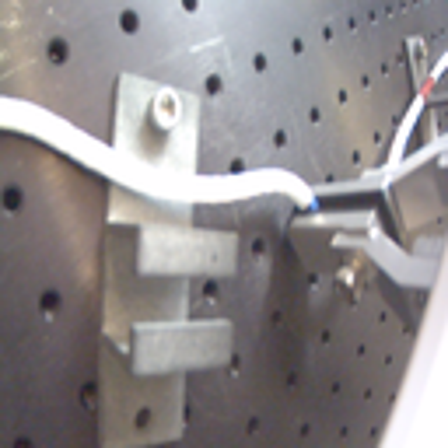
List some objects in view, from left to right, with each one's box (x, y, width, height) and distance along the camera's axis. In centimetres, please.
white cable: [0, 98, 318, 112], 8.4 cm
metal bracket: [98, 74, 140, 374], 8.3 cm
metal bolt: [150, 88, 32, 45], 10.9 cm
metal bracket: [406, 35, 32, 112], 21.8 cm

